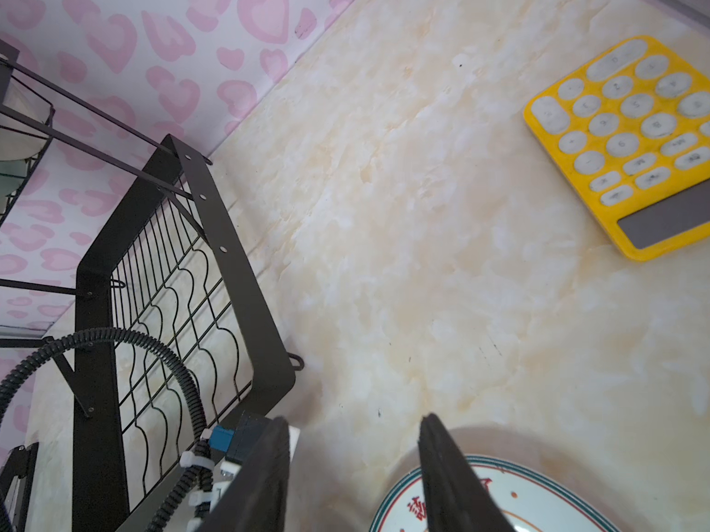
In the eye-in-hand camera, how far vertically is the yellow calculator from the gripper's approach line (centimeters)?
5.3 cm up.
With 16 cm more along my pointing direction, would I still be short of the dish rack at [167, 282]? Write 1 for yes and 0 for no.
1
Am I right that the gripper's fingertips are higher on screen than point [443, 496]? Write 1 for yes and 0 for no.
1.
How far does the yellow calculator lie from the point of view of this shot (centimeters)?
18.2 cm.
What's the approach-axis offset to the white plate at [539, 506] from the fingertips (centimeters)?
3.4 cm.
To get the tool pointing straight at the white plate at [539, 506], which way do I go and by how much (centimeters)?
10.9 cm to the right, 10.9 cm down.
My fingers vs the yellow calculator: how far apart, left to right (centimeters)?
19.4 cm to the right.
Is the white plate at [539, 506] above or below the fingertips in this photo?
Below.
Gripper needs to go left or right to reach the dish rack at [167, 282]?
Left.
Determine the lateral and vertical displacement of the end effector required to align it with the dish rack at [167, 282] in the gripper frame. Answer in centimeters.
26.2 cm to the left, 14.4 cm down.
